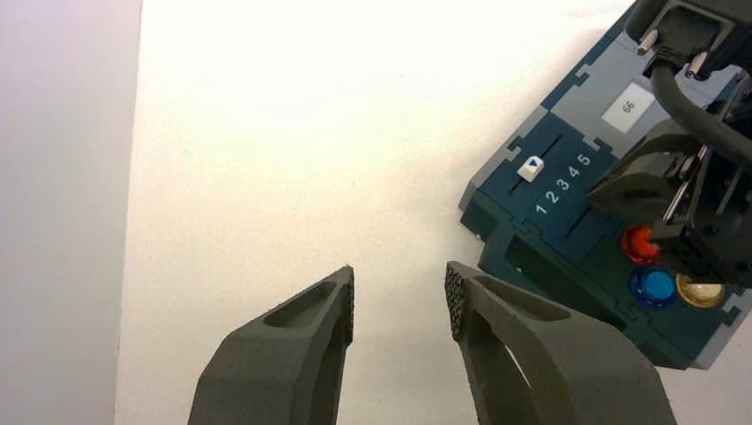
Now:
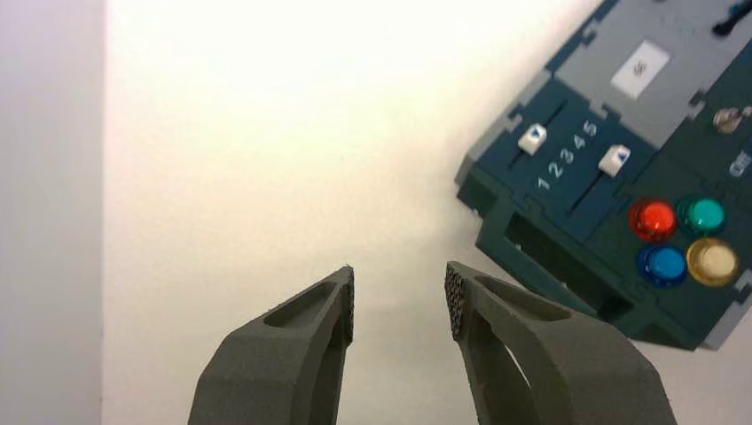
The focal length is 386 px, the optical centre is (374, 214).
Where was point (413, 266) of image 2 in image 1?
[418, 286]
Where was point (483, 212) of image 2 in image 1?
[485, 237]
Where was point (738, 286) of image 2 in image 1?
[725, 308]
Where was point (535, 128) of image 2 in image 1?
[533, 159]
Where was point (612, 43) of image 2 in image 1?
[602, 84]
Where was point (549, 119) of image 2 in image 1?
[545, 151]
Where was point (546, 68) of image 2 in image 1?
[542, 105]
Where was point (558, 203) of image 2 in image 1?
[554, 227]
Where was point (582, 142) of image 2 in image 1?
[576, 172]
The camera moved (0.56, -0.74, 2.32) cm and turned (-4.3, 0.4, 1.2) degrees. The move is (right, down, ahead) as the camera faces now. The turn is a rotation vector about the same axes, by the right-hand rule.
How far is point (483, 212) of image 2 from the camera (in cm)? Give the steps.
Match in image 1: (485, 237)
Lens distortion: small
Without the rotation = (485, 237) rotated by (4.3, -0.4, -1.2) degrees = (482, 206)
Disparity in y = 206 - 212 = -6 px, too small to triangulate
Depth by eye ≈ 35.6 cm
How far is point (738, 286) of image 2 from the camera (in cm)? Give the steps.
Match in image 1: (725, 308)
Lens distortion: small
Without the rotation = (725, 308) rotated by (4.3, -0.4, -1.2) degrees = (717, 270)
Disparity in x = 717 - 738 = -21 px
Pixels from centre = 717 - 374 = 343 px
Depth = (focal length * move right - pixels from centre * move ahead) / disparity = (386 * 0.56 - 343 * 2.32) / (-21) = (216.16 - 795.76) / (-21) = -579.6 / (-21) = 27.6 cm
